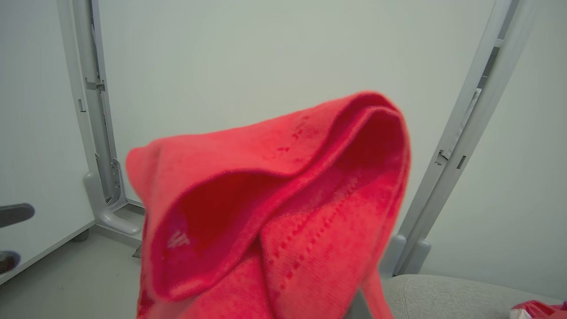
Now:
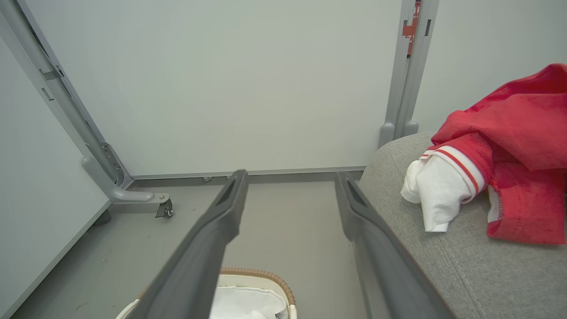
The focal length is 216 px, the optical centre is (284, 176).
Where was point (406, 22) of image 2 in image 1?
[442, 152]
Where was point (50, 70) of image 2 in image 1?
[94, 81]
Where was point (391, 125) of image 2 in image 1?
[404, 238]
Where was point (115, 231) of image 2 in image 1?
[86, 253]
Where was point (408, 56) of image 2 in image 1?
[436, 180]
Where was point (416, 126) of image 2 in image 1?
[428, 247]
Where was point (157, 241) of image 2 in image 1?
[124, 283]
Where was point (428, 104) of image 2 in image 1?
[445, 230]
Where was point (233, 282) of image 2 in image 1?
out of view
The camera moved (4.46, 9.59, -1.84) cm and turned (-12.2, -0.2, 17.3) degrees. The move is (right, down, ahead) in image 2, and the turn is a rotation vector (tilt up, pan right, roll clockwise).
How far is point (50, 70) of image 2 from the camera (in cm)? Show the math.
Match in image 1: (94, 81)
Lens distortion: too large to triangulate
Estimated depth ≈ 61.4 cm
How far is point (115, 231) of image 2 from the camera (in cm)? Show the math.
Match in image 1: (86, 253)
Lens distortion: too large to triangulate
Estimated depth ≈ 78.9 cm
